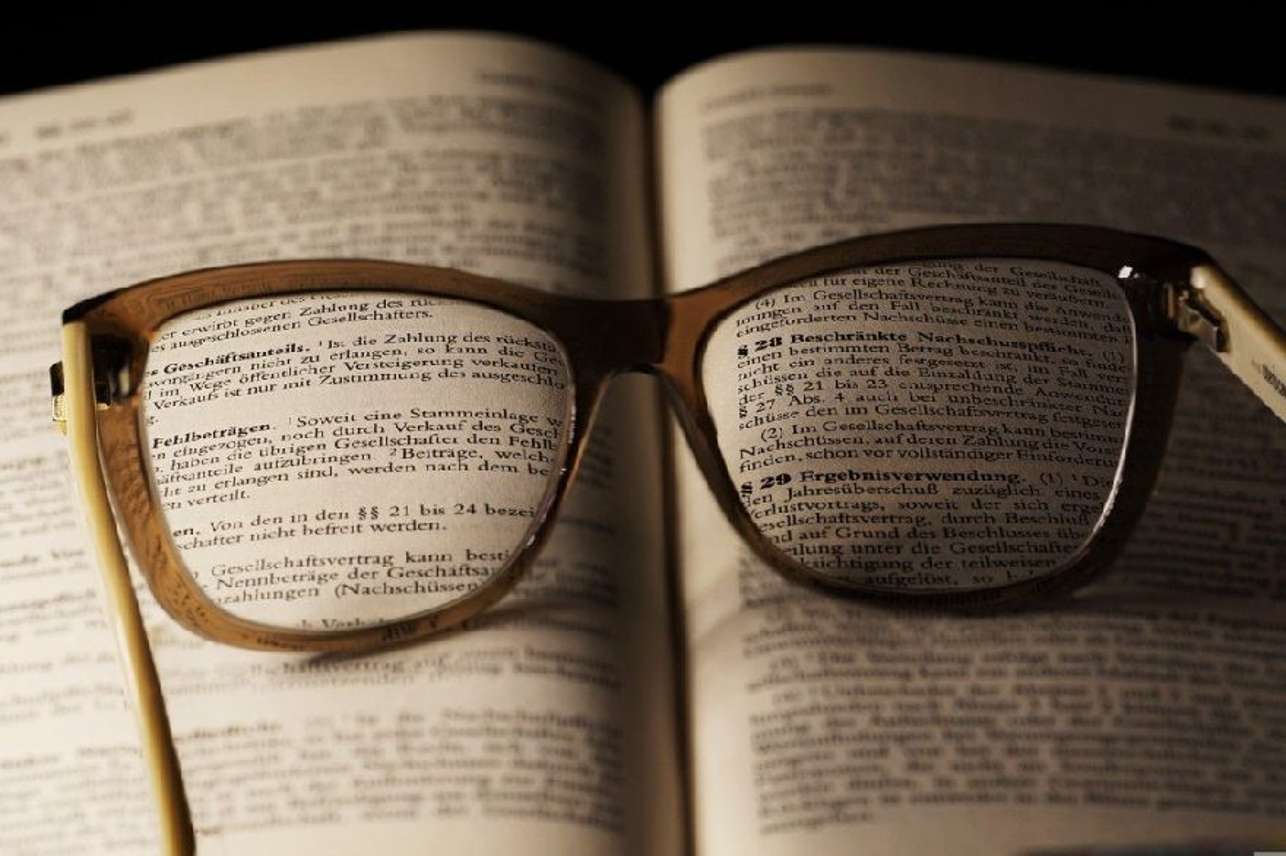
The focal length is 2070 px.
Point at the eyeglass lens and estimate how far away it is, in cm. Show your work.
Location: (351, 450)
Edges: (152, 471), (564, 430)
Apparent size = sqrt((564 - 152)^2 + (471 - 430)^2) = 414 px
Physical size ≈ 5.1 cm
Distance from the camera = focal length * physical size / apparent size = 2070 * 5.1 / 414 = 25.5 cm
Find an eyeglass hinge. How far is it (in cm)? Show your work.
Location: (101, 379)
Edges: (53, 414), (127, 351)
Apparent size = sqrt((127 - 53)^2 + (414 - 351)^2) = 97 px
Physical size ≈ 1.2 cm
Distance from the camera = focal length * physical size / apparent size = 2070 * 1.2 / 97 = 25.6 cm
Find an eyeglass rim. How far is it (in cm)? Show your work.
Location: (591, 374)
Edges: (100, 436), (1178, 357)
Apparent size = sqrt((1178 - 100)^2 + (436 - 357)^2) = 1081 px
Physical size ≈ 13.7 cm
Distance from the camera = focal length * physical size / apparent size = 2070 * 13.7 / 1081 = 26.2 cm
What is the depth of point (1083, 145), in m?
0.296
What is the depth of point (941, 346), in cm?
26.4
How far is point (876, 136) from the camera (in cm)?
29.2
